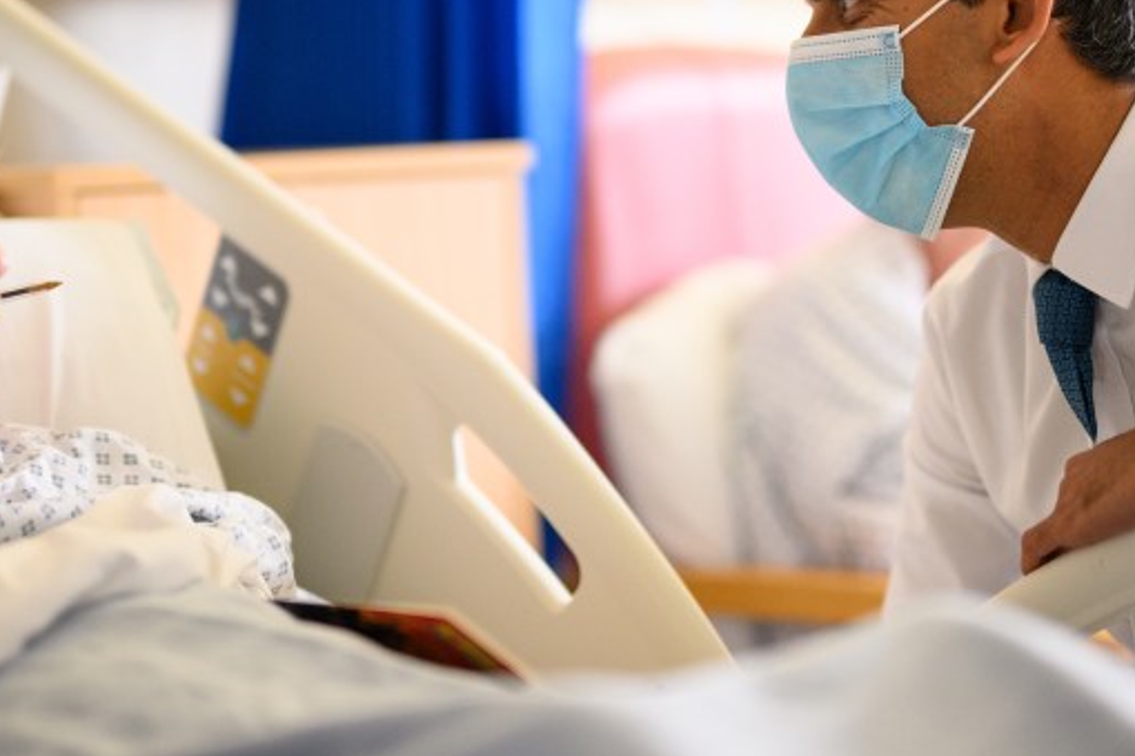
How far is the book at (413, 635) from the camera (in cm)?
149.2
